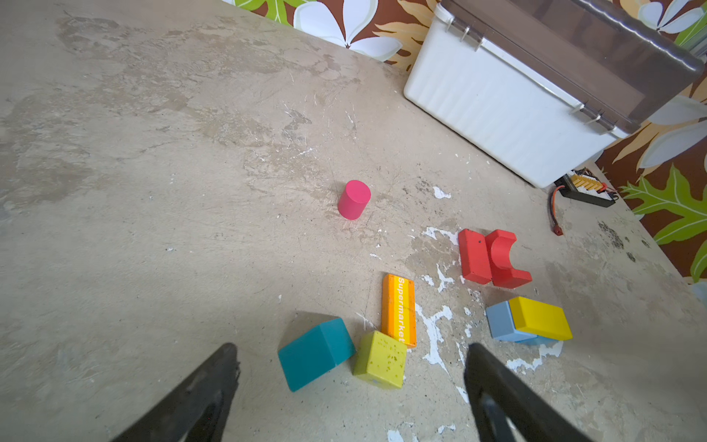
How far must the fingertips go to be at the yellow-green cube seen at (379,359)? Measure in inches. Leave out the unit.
4.1
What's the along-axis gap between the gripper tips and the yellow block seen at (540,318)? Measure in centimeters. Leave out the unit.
11.2
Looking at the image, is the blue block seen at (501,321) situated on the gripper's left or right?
right
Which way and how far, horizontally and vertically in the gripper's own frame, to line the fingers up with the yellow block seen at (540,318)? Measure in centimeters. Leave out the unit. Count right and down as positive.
+18.6, +10.2
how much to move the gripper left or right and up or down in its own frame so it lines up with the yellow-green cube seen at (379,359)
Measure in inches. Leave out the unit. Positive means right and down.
+0.9, +3.3
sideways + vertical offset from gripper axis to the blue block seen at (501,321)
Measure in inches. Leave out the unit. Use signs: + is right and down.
+6.2, +4.6
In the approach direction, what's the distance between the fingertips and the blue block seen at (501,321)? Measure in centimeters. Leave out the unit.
12.2
